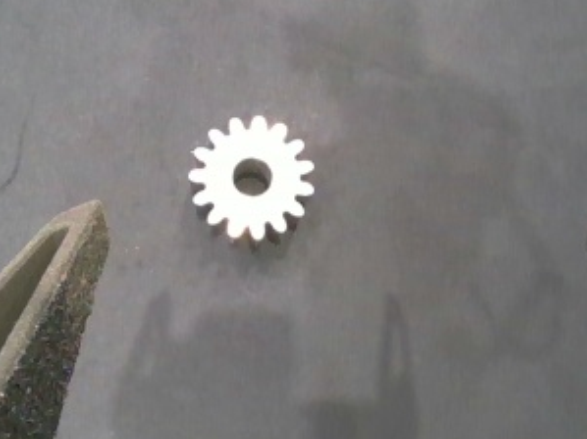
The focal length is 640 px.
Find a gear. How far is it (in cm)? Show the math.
Position in the image: (252, 171)
Edges: (208, 221), (290, 139)
Size in the image = √((290 - 208)² + (221 - 139)²) = 116 px
Actual size ≈ 4.6 cm
Depth = focal length · actual size / size in the image = 640 · 4.6 / 116 = 25.4 cm
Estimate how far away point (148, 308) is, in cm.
27.5
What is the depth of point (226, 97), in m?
0.287
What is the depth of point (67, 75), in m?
0.282
